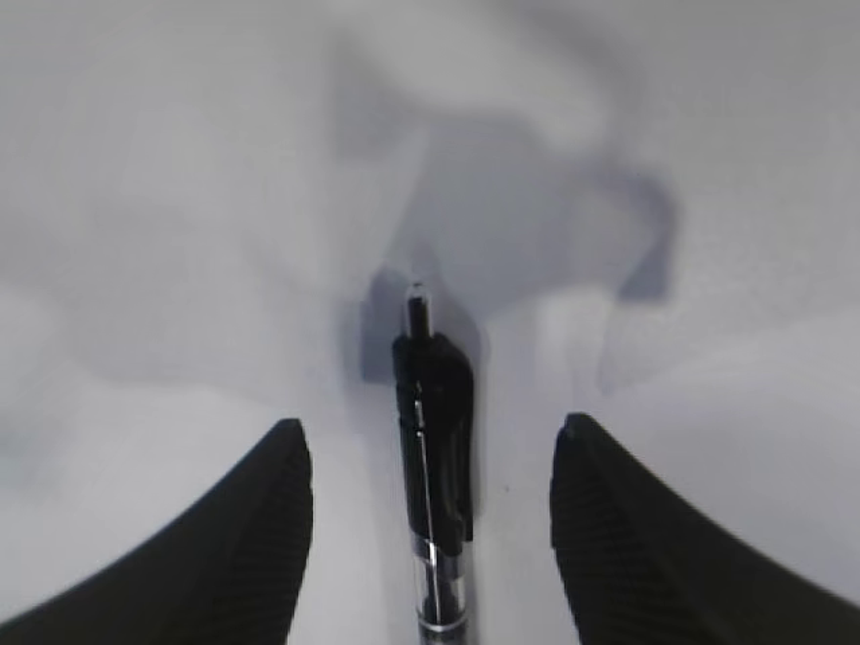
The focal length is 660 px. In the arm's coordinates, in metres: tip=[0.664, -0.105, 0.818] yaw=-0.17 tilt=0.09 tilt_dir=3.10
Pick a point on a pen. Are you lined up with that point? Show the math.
Pen: at (434, 379)
Where the gripper would land: (430, 402)
Gap right in the picture ≈ 0.000 m
Gap up in the picture ≈ 0.004 m
Picture right, in the arm's axes = (cos(yaw), sin(yaw)) = (cos(-0.17), sin(-0.17)) = (0.986, -0.169)
Picture up, in the arm's axes = (-sin(yaw), cos(yaw)) = (0.169, 0.986)
Move = gap right × picture right + gap up × picture up = 0.000 × (0.986, -0.169) + 0.004 × (0.169, 0.986) = (0.001, 0.004) m
Goal = tip + move = (0.664, -0.105) + (0.001, 0.004) = (0.665, -0.101) m
Distance to move = √(0.001² + 0.004²) = 0.004 m
Lined up (within 0.02 m)? 0.004 < 0.02, so yes
